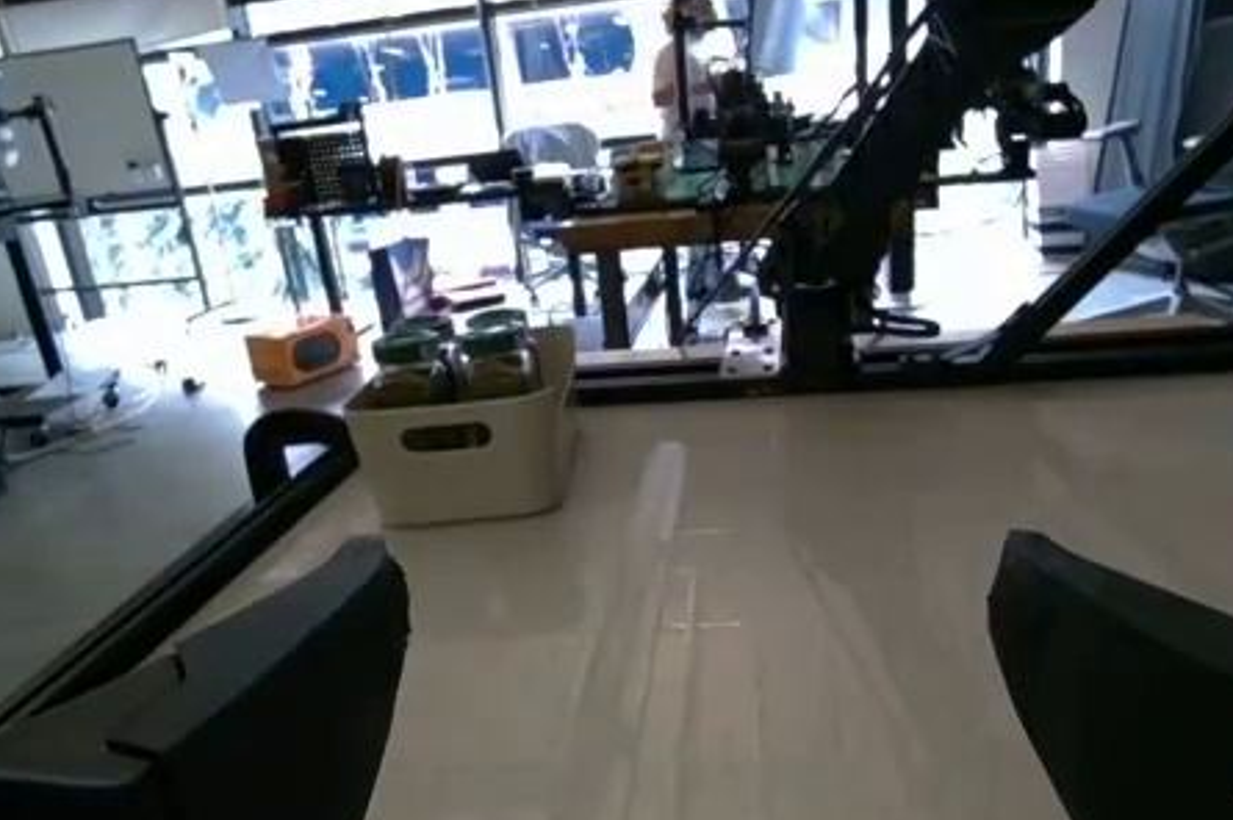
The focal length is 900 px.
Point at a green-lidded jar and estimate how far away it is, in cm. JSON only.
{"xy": [500, 375], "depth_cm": 67.0}
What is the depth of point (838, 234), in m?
0.69
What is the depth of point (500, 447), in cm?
59.3
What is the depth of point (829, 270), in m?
0.72
